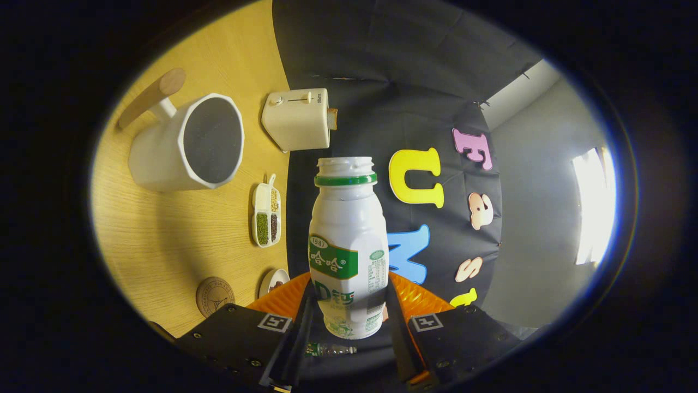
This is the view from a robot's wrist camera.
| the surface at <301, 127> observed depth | 537mm |
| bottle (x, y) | <348, 249> |
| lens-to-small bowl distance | 448mm |
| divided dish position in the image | <266, 213> |
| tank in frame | nope |
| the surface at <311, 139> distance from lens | 640mm |
